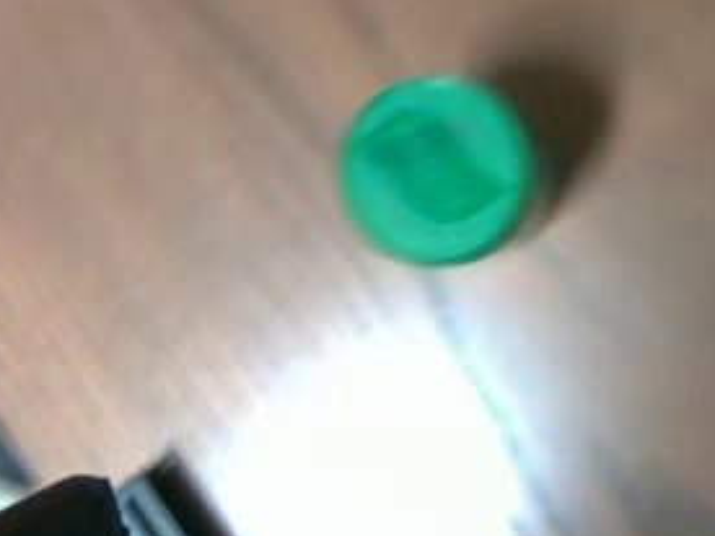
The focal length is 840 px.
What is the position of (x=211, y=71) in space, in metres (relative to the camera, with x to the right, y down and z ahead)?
(-0.065, -0.091, 0.402)

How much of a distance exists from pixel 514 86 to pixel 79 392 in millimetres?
248

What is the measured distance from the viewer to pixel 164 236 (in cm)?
41.2

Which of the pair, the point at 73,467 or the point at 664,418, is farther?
the point at 73,467

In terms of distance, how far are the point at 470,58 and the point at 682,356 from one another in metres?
0.158

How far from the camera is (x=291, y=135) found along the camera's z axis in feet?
1.282

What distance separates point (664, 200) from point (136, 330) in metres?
0.248

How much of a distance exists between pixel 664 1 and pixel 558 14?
0.046m

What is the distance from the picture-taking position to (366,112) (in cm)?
29.3

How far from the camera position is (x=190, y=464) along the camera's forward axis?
41.1 cm

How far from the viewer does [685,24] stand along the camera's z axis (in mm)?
335

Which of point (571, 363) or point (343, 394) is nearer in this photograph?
point (571, 363)

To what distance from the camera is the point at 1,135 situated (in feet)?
1.433

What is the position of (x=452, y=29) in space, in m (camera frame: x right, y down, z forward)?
(0.042, -0.105, 0.366)

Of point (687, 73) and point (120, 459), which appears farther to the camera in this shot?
point (120, 459)

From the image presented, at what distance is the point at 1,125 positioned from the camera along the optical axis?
43.7cm

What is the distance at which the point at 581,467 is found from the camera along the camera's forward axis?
0.353m

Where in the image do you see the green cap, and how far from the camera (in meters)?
(436, 172), 0.286 meters
